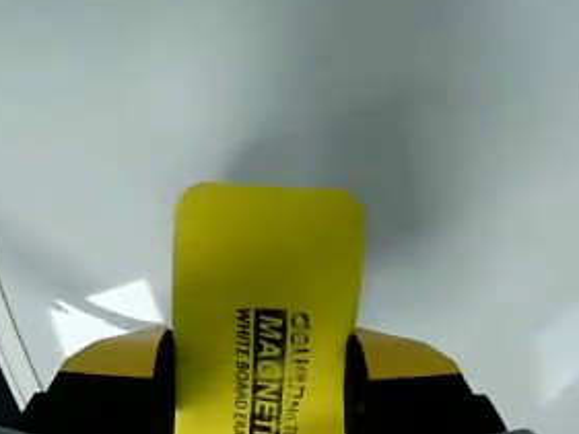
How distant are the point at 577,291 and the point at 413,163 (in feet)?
0.434

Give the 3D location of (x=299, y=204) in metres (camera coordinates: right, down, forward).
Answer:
(0.002, -0.003, 0.104)

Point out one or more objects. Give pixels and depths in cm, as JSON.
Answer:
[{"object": "eraser", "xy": [268, 346], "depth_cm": 10.3}]

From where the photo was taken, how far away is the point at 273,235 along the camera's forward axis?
0.103 metres

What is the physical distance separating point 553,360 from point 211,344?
0.680 feet

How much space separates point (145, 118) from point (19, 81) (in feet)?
0.211

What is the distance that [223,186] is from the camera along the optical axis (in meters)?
0.102

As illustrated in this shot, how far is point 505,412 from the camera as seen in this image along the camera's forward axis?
0.204 m

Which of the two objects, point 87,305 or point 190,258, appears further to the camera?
point 87,305

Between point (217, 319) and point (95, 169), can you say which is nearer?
point (217, 319)

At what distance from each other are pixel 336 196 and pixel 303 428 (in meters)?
0.061

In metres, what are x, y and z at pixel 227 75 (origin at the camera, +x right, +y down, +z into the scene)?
(-0.026, -0.060, 0.175)

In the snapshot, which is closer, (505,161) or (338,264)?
(338,264)

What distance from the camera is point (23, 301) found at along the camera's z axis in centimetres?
16.5

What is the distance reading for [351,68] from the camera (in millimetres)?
183

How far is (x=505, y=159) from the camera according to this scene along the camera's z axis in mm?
197

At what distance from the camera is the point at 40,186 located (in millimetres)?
165

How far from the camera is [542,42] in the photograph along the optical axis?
20.1 centimetres
